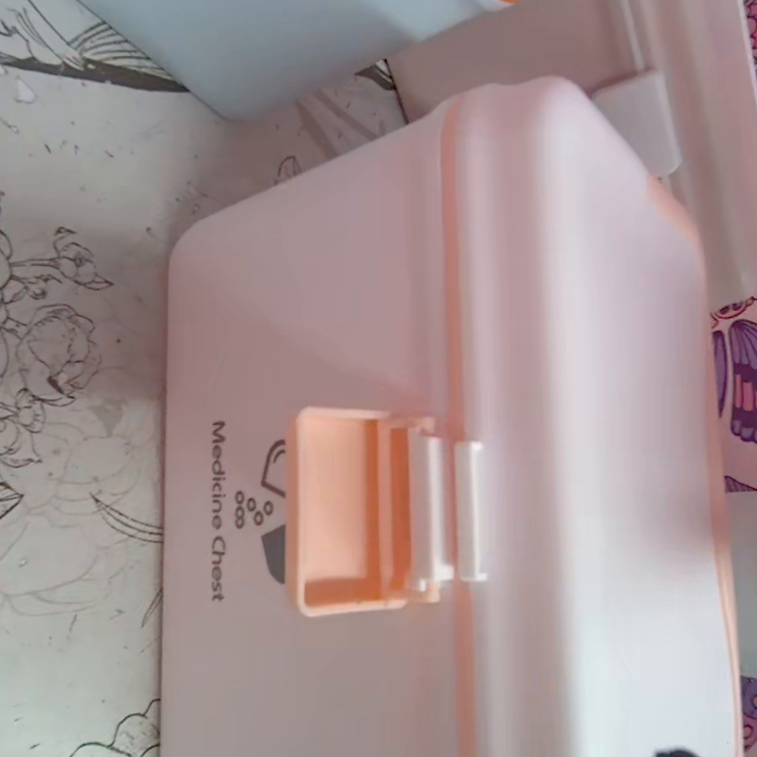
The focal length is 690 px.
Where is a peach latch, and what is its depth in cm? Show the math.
Position in the image: (384, 505)
Edges: (288, 511), (478, 511)
Span in pixels = 478 - 288 = 190 px
True span ≈ 4.5 cm
Depth = focal length * true span / span in pixels = 690 * 4.5 / 190 = 16.3 cm
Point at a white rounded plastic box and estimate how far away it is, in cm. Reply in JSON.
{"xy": [452, 578], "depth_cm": 16.6}
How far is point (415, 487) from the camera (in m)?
0.17
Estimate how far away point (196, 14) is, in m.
0.24
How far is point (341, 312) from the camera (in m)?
0.20
